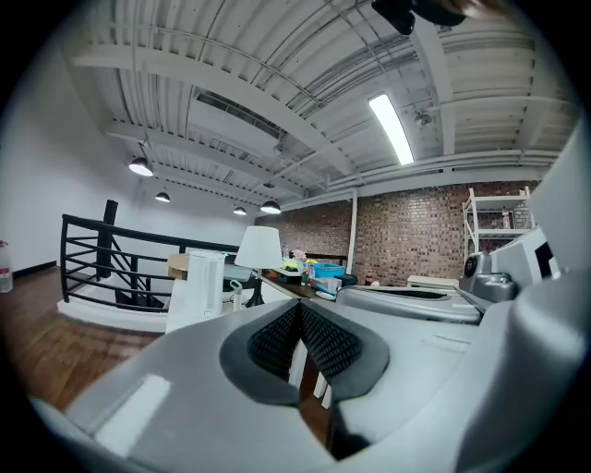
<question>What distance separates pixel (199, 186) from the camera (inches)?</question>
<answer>Maybe 171.7 inches.</answer>
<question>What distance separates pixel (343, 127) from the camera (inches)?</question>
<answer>Maybe 72.3 inches.</answer>
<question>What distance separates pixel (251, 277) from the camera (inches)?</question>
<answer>Maybe 32.0 inches.</answer>
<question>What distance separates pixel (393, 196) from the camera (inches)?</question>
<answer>Maybe 96.4 inches.</answer>
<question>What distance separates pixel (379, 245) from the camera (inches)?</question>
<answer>Maybe 100.1 inches.</answer>
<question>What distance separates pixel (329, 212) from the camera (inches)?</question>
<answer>Maybe 143.7 inches.</answer>
